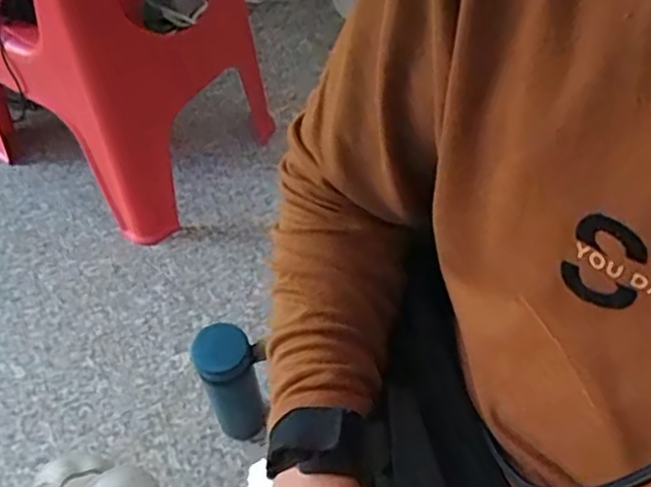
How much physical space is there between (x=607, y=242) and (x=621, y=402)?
0.07 m

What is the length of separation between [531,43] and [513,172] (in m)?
0.05

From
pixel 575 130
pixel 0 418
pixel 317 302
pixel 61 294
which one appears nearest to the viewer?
pixel 575 130

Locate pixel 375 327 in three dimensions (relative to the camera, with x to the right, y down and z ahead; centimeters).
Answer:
(2.9, 4.8, 37.9)

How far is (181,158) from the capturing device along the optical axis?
1.15 metres

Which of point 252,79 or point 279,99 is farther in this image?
point 279,99

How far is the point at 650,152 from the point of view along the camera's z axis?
0.720 ft

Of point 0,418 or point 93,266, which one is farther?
point 93,266

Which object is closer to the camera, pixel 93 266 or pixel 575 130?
pixel 575 130

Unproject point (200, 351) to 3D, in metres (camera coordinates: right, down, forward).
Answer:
(-0.143, 0.124, 0.762)

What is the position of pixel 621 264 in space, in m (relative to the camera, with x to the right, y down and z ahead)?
(0.111, 0.008, 0.249)

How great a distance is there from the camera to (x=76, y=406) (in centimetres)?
92.7

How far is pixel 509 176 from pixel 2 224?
1.04 metres

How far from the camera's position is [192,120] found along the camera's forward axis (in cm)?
119.9

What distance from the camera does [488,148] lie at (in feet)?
0.87

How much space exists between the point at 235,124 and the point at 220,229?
0.24 m

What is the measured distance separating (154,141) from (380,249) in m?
0.81

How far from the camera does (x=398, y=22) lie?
0.897ft

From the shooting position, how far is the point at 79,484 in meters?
0.74

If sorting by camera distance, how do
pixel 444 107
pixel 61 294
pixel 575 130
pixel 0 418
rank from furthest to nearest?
pixel 61 294 → pixel 0 418 → pixel 444 107 → pixel 575 130

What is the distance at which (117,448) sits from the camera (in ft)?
2.91

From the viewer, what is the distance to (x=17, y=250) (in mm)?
1078

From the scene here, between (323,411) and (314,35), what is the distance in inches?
44.63
